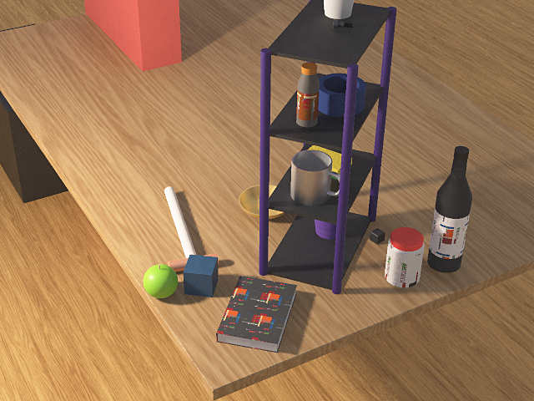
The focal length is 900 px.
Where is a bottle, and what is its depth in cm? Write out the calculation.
Position in the image: (450, 217)
Opposite edges: (435, 206), (469, 211)
Span in pixels = √((469 - 435)² + (211 - 206)²) = 34 px
Actual span ≈ 7.4 cm
Depth = focal length × actual span / span in pixels = 900 × 7.4 / 34 = 195.9 cm
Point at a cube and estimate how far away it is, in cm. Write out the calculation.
Position in the image: (200, 276)
Opposite edges: (198, 295), (203, 256)
Span in pixels = √((203 - 198)² + (295 - 256)²) = 39 px
Actual span ≈ 8.5 cm
Depth = focal length × actual span / span in pixels = 900 × 8.5 / 39 = 196.2 cm
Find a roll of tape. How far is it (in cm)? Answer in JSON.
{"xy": [336, 94], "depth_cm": 183.2}
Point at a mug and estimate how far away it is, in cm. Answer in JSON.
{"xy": [312, 181], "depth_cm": 186.7}
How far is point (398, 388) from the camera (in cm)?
276.1
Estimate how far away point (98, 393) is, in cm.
272.7
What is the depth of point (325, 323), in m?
1.876
